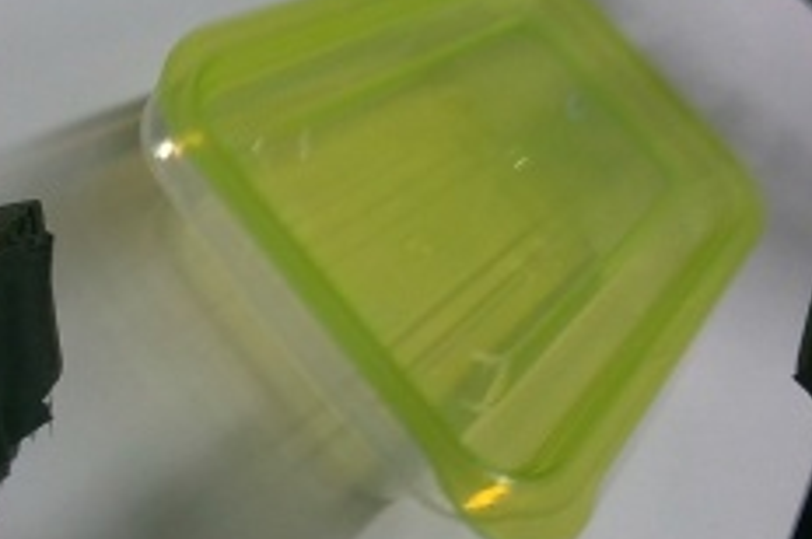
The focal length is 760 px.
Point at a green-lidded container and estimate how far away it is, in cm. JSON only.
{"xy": [456, 222], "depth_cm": 22.3}
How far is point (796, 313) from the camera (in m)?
0.279
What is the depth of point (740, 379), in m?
0.244
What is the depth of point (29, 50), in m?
0.187
